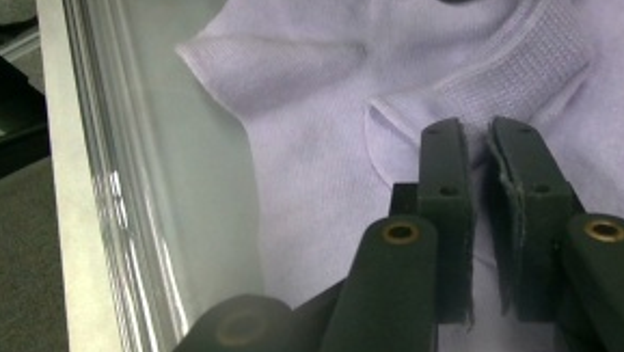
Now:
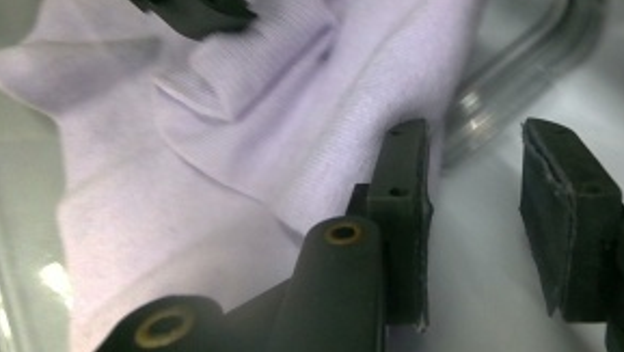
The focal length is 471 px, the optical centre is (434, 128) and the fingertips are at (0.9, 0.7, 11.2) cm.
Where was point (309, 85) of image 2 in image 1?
[553, 136]
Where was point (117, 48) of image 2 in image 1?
[324, 54]
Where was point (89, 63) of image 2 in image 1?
[295, 68]
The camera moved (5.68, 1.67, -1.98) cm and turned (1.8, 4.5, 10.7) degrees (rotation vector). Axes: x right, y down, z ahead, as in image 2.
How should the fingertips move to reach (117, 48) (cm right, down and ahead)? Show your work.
In image 1: (324, 54)
Lens distortion: small
Corrected for the turn = (324, 54) rotated by (-1.8, -4.5, -10.7) degrees = (274, 93)
Parallax in x = 274 − 117 = 157 px
Pixels from centre = 274 − 434 = -160 px
Depth = (focal length × move right − pixels from centre × move ahead) ÷ parallax = (471 × 5.68 − (-160) × (-1.98)) ÷ 157 = (2675.28 − 316.8) ÷ 157 = 2358.48 ÷ 157 = 15.0 cm
Right of the camera = (x − centre x) × depth ÷ focal length = (117 − 434) × 15.0 ÷ 471 = -10.1 cm
Down from the camera = (y − centre y) × depth ÷ focal length = (48 − 128) × 15.0 ÷ 471 = -2.5 cm
From the fingertips = (right, down, depth) − fingertips = (-10.1, -2.5, 15.0) − (0.9, 0.7, 11.2) = (-11.0, -3.2, 3.8) cm
Would the fingertips close on that exact spot? no
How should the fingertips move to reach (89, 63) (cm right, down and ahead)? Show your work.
In image 1: (295, 68)
Lens distortion: small
Corrected for the turn = (295, 68) rotated by (-1.8, -4.5, -10.7) degrees = (247, 112)
Parallax in x = 247 − 89 = 158 px
Pixels from centre = 247 − 434 = -187 px
Depth = (focal length × move right − pixels from centre × move ahead) ÷ parallax = (471 × 5.68 − (-187) × (-1.98)) ÷ 158 = (2675.28 − 370.26) ÷ 158 = 2305.02 ÷ 158 = 14.6 cm
Right of the camera = (x − centre x) × depth ÷ focal length = (89 − 434) × 14.6 ÷ 471 = -10.7 cm
Down from the camera = (y − centre y) × depth ÷ focal length = (63 − 128) × 14.6 ÷ 471 = -2.0 cm
From the fingertips = (right, down, depth) − fingertips = (-10.7, -2.0, 14.6) − (0.9, 0.7, 11.2) = (-11.6, -2.7, 3.4) cm
Would the fingertips close on that exact spot? no
